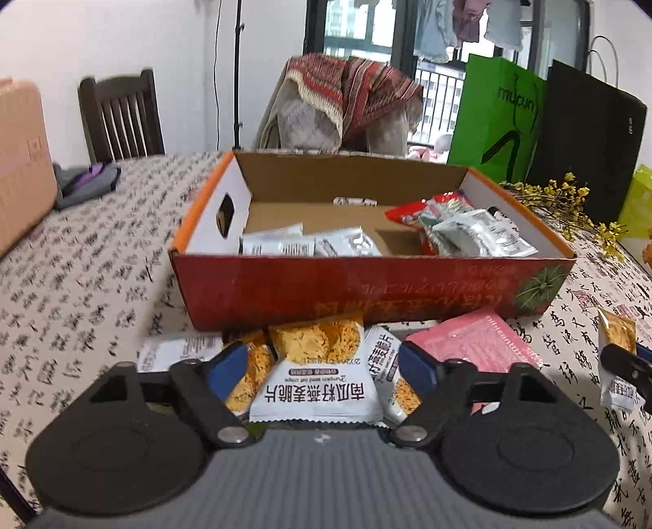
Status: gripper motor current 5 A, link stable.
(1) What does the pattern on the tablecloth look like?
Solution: It is covered in dark, handwriting-like script on a pale background.
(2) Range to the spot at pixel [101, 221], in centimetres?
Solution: ~33.5 cm.
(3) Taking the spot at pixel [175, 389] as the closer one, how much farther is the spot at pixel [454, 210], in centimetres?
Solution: ~22.0 cm.
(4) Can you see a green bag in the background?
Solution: Yes, there is one.
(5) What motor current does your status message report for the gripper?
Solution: 5 A
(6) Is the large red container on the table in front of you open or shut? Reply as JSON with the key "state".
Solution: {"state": "open"}
